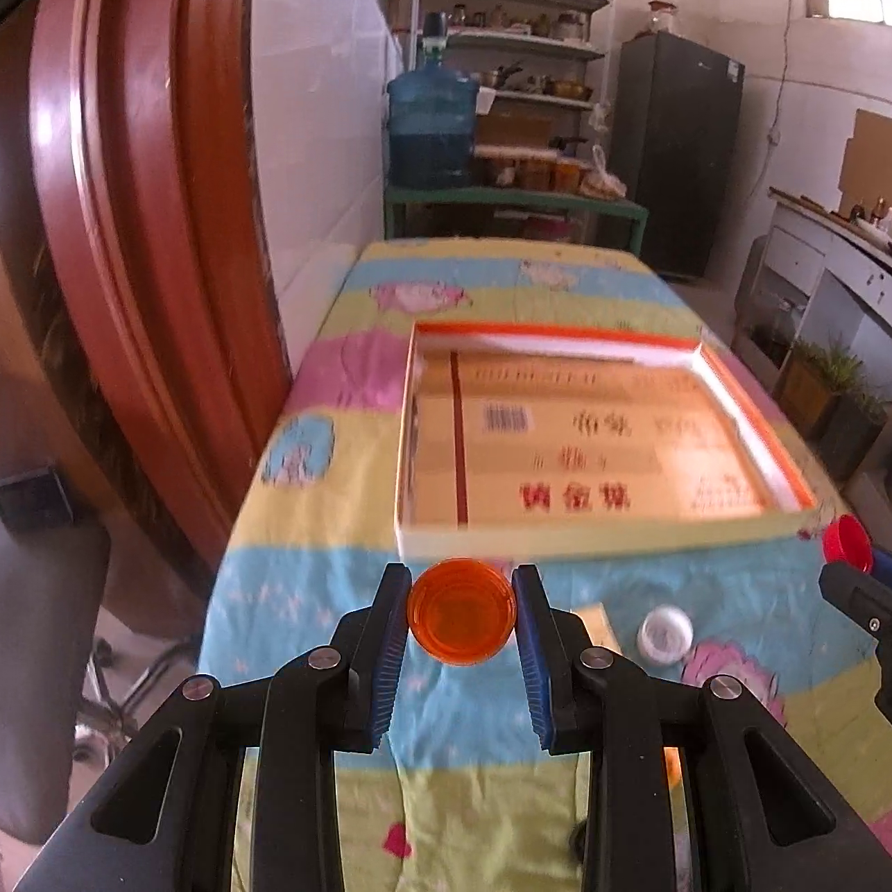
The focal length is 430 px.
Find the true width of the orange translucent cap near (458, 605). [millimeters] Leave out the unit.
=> 31
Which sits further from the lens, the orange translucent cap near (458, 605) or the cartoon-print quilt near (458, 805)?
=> cartoon-print quilt
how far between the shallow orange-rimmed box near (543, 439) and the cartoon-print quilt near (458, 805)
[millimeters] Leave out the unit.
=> 242
